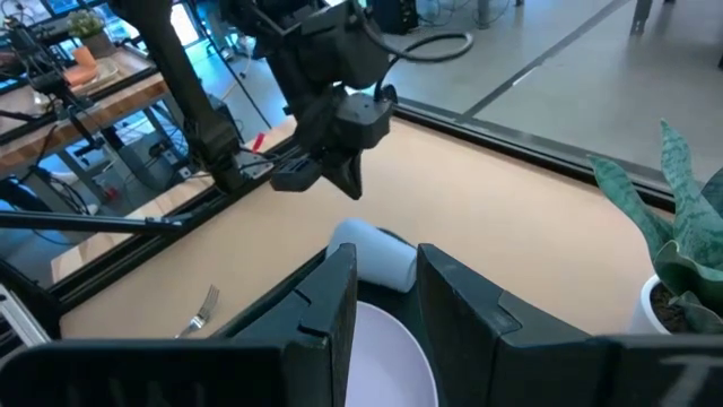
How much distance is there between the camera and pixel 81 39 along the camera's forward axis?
200.4cm

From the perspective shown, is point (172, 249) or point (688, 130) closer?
point (172, 249)

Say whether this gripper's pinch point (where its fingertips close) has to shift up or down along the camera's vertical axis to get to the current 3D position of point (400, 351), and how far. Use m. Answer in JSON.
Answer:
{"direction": "down", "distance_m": 0.144}

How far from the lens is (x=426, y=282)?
95 millimetres

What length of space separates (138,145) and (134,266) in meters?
2.282

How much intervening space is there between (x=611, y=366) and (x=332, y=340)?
0.038m

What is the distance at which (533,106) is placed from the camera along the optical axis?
2264mm

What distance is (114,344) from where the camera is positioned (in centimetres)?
3.4

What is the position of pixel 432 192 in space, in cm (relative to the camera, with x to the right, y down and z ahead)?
(12.1, -1.3, 62.0)

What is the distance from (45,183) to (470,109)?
223.9 cm

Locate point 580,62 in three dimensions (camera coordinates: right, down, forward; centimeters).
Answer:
(151.1, -94.6, 251.4)

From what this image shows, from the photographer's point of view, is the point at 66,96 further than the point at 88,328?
Yes

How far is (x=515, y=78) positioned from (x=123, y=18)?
2.547 m

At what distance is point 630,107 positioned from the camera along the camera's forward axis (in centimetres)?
203.9

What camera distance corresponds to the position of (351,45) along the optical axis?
1.114 ft

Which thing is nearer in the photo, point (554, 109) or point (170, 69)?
point (170, 69)

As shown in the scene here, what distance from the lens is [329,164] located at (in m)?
0.426

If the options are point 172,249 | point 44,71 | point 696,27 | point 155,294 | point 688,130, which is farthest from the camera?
point 696,27

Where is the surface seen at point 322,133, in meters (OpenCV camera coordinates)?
(-0.041, -0.073, 0.404)

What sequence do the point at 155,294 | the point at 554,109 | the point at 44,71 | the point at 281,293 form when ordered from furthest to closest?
the point at 554,109
the point at 44,71
the point at 155,294
the point at 281,293

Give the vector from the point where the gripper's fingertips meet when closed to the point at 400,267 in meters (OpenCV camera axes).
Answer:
(0.040, 0.065, 0.354)

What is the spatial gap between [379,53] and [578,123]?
2084 mm

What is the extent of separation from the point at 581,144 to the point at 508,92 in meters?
0.703

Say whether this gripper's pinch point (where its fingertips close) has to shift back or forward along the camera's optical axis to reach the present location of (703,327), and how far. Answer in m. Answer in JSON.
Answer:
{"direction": "forward", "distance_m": 0.175}

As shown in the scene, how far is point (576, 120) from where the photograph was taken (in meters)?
2.069

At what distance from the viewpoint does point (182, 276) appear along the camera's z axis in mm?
615

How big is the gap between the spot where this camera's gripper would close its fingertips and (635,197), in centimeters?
27.7
